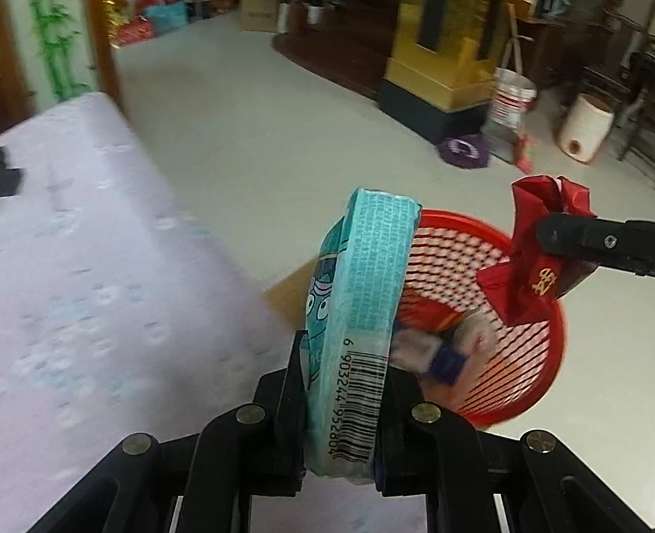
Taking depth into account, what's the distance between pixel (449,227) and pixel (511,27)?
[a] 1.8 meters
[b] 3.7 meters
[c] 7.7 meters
[a] 1.8 meters

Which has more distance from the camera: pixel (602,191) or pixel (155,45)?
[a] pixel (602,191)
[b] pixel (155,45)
[b] pixel (155,45)

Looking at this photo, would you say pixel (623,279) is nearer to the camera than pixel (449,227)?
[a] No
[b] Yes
[a] No

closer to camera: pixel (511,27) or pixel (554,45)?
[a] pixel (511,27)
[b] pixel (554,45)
[a] pixel (511,27)

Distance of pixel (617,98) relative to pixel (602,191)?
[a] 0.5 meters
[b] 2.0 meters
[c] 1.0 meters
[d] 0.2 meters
[c] 1.0 meters

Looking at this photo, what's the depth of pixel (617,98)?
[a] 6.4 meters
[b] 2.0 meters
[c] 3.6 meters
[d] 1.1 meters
[b] 2.0 meters

